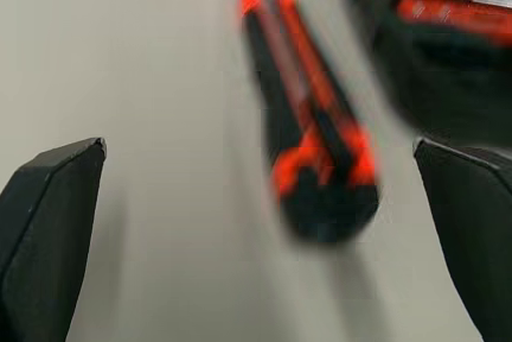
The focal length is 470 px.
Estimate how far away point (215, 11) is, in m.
0.229
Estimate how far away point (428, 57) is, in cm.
21.6
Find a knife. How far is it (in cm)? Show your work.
Position in the image: (307, 122)
Opposite edges: (265, 117), (348, 101)
Span in pixels = √((348 − 265)² + (117 − 101)²) = 85 px
True span ≈ 3.3 cm
Distance from the camera = focal length × true span ÷ span in pixels = 470 × 3.3 ÷ 85 = 18.2 cm
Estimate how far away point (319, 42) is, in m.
0.210
